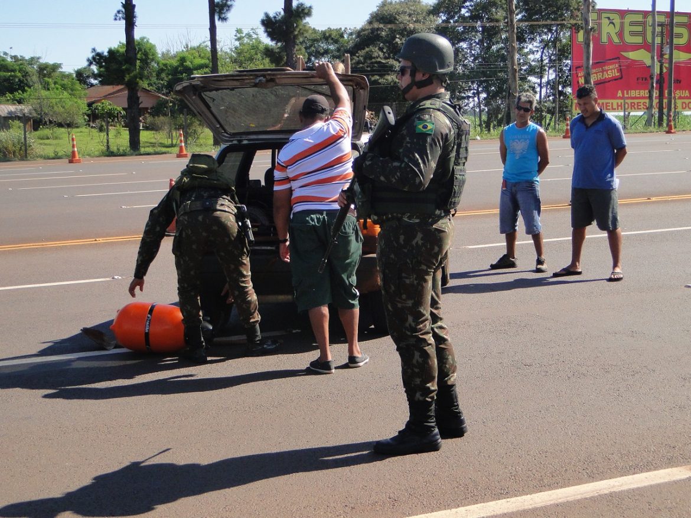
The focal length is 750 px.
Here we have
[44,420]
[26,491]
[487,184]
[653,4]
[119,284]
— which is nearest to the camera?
[26,491]

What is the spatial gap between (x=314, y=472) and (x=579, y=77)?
44.2 metres

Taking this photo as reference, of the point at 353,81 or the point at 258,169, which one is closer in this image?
the point at 353,81

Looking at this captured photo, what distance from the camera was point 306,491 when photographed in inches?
134

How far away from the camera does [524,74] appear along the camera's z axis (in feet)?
167

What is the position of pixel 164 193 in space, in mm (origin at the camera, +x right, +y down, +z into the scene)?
(-3648, -1327, 15172)

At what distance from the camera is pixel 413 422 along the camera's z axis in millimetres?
3756

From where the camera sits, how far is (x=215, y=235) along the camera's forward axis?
5.12 metres

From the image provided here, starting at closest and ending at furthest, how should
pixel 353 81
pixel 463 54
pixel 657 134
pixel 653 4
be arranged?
pixel 353 81
pixel 657 134
pixel 653 4
pixel 463 54

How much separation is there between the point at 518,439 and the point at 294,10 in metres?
31.6

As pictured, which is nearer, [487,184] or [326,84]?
[326,84]

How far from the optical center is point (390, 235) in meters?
3.64

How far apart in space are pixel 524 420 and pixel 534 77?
50.1m

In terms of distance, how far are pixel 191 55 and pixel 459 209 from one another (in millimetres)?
54928

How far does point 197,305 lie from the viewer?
5.34 m

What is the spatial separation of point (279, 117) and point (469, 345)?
242 centimetres

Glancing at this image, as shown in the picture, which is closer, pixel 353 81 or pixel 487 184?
pixel 353 81

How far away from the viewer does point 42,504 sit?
3.36 m

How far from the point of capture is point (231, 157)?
660cm

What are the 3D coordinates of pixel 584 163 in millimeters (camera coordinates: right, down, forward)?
(2403, -957, 7555)

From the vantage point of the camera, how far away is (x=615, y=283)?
24.0 feet

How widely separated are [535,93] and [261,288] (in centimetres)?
4906

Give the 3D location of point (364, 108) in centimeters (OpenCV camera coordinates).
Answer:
(15, -120, 601)
